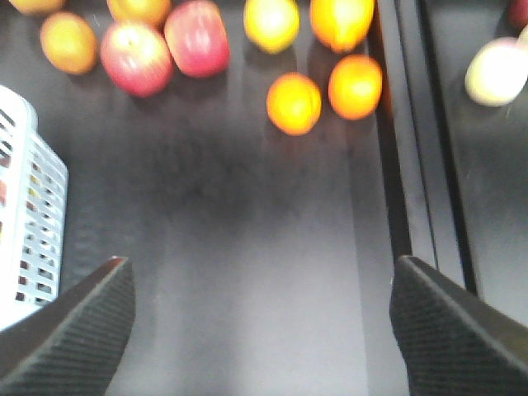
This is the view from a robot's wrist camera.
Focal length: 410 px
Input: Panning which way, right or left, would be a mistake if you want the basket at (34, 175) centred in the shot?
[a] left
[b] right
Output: b
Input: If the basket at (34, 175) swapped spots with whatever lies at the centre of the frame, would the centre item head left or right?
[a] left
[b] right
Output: a
